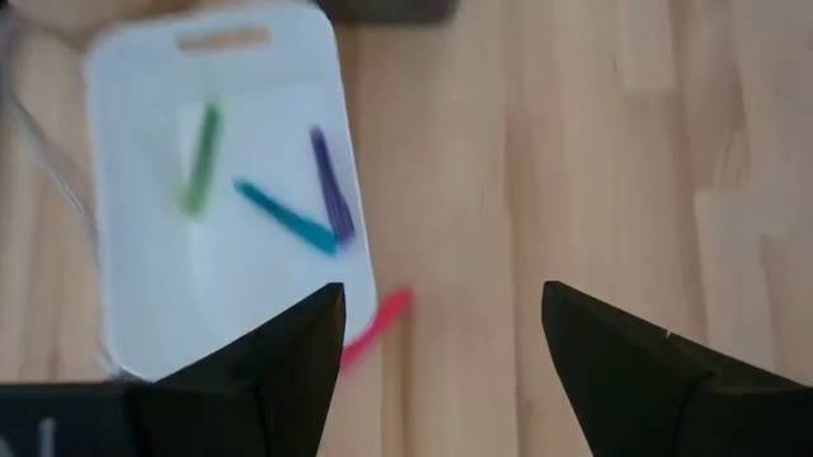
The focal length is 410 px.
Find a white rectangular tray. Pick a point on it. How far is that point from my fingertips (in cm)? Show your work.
Where the fingertips would meet: at (447, 304), depth ≈ 11.0 cm
White rectangular tray: at (141, 191), depth ≈ 25.4 cm
Forward = object depth − fingertip depth = 25.4 − 11.0 = 14.4 cm
Right of the fingertips ≈ -17.7 cm
Down from the fingertips ≈ -4.5 cm
Total distance = √(forward² + right² + down²) = √(14.4² + (-17.7)² + (-4.5)²) = 23.3 cm
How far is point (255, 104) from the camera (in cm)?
30.5
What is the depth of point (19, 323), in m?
0.289
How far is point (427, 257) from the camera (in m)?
0.298
